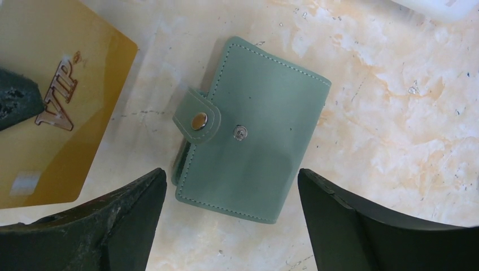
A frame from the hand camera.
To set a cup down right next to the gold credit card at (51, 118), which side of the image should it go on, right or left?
Left
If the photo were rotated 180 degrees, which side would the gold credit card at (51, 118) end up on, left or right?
Right
